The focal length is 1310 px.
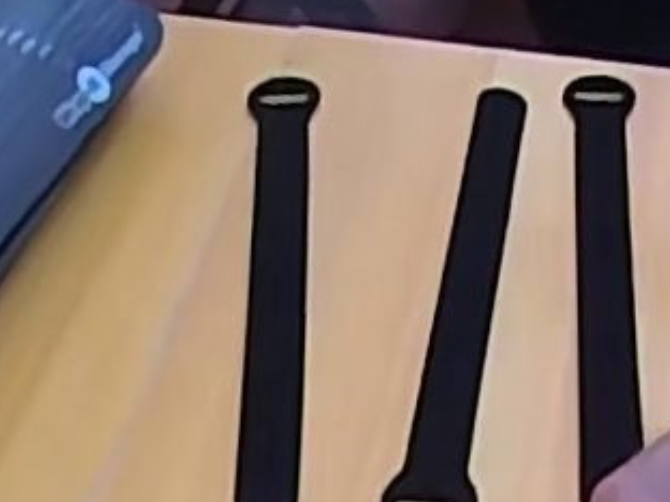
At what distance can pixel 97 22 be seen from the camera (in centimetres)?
47.7

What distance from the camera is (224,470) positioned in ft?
1.31

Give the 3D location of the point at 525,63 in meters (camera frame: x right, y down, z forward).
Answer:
(0.075, -0.074, 0.514)

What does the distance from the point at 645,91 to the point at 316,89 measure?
4.96 inches

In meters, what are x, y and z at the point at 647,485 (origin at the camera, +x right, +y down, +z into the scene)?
(0.075, 0.057, 0.309)

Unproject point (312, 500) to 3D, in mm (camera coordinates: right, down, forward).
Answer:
(-6, 72, 381)

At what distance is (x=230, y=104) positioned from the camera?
506 mm

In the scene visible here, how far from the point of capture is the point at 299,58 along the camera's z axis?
0.52 m

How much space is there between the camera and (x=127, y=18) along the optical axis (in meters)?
0.48

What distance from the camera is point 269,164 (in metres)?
0.49

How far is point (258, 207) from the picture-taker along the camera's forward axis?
1.586 ft

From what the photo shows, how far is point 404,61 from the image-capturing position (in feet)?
1.70

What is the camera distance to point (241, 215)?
1.555 ft
